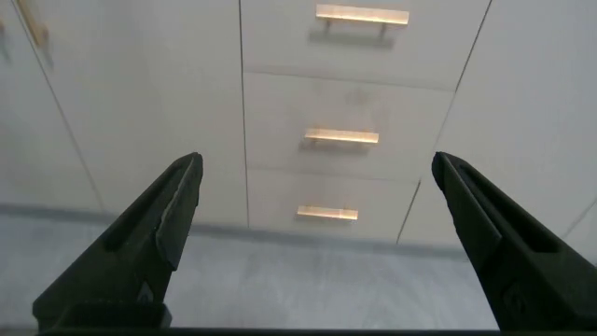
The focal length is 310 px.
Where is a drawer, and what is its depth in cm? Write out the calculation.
Position in the image: (411, 56)
Edges: (242, 45), (471, 45)
Size in the image = 471 − 242 = 229 px
Real size ≈ 41.2 cm
Depth = focal length × real size / size in the image = 310 × 41.2 / 229 = 55.8 cm
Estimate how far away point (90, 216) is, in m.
0.935
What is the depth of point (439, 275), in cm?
83.8
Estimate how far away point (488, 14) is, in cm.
50.8
